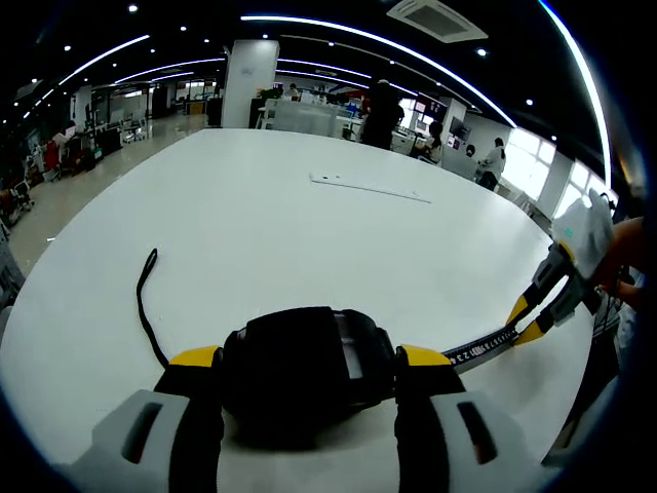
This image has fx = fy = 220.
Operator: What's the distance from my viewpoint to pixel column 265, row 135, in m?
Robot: 0.730 metres
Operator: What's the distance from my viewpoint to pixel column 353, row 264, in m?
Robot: 0.239 metres
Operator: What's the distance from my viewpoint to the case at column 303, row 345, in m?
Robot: 0.070 metres
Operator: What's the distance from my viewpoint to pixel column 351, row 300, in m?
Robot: 0.198 metres
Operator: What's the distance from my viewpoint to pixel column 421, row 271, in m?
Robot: 0.253 metres
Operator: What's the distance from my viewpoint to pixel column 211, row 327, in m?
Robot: 0.147 metres
